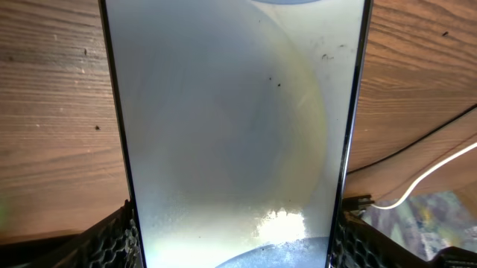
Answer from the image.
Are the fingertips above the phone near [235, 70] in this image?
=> No.
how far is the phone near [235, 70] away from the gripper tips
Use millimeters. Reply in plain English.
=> 58 millimeters.
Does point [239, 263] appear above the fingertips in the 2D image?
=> No.
